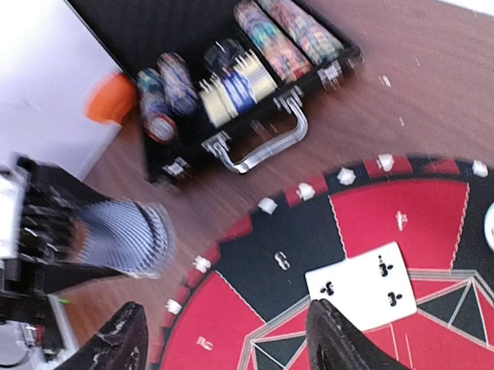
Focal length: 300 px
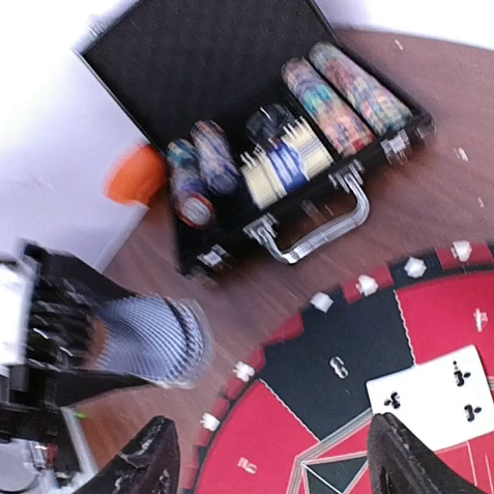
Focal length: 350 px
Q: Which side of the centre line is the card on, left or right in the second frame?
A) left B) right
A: B) right
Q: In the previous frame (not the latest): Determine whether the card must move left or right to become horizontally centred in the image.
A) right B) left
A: B) left
